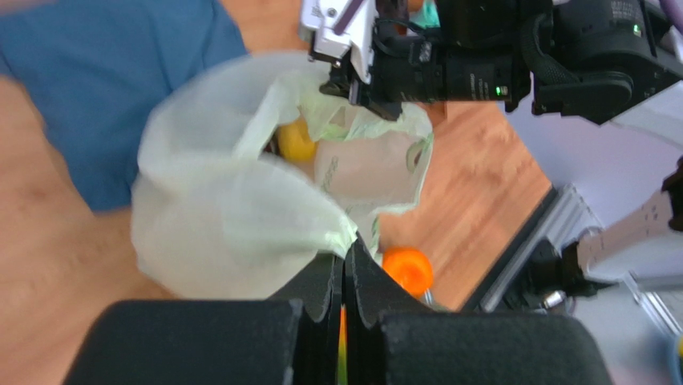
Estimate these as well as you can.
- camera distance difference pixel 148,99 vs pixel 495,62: 16.6cm
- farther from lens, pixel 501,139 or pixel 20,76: Pixel 501,139
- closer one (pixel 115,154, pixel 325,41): Pixel 325,41
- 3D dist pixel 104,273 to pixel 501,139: 75.8cm
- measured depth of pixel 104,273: 37.5cm
